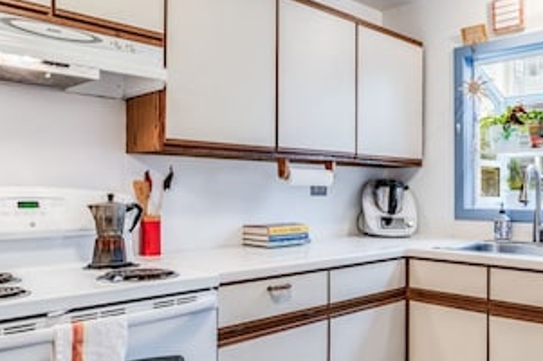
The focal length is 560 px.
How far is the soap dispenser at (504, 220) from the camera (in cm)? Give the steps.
Edges: (502, 204), (502, 241)
True size ~ 19.8 cm
Size in the image = 241 - 204 = 37 px
Distance = focal length * true size / size in the image = 560 * 19.8 / 37 = 299.7 cm
